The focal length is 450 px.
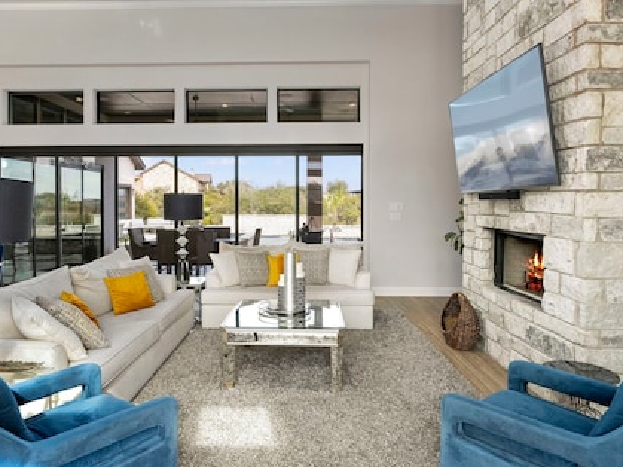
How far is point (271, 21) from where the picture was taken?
6.14 metres

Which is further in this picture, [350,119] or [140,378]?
[350,119]

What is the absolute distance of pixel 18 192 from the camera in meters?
1.80

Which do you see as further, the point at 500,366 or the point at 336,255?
the point at 336,255

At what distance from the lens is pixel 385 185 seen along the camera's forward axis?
6.45 m

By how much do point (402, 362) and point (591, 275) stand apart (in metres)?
1.65

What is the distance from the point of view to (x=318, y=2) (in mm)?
6105

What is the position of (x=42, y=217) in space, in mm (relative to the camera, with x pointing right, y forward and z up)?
(-4176, 6747, 249)

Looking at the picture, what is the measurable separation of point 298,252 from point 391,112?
2625 millimetres

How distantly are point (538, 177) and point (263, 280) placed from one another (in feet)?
9.87

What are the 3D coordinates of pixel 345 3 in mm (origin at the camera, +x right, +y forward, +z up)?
(472, 6144, 3226)

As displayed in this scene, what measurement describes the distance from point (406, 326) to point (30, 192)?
3.95 m

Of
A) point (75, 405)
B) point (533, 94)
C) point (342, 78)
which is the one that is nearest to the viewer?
point (75, 405)

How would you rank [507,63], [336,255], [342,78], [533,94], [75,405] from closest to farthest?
[75,405] → [533,94] → [507,63] → [336,255] → [342,78]

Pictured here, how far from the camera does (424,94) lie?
6.37m

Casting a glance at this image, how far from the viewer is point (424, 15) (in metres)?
6.25

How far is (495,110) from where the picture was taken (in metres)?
3.44

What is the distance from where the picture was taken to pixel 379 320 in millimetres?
5162

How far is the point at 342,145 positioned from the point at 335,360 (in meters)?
3.97

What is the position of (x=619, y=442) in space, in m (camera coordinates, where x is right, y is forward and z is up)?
(0.95, 1.48, -0.64)

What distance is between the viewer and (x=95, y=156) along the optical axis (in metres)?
6.62

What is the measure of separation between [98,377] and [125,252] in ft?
8.93

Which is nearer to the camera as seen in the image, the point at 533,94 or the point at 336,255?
the point at 533,94
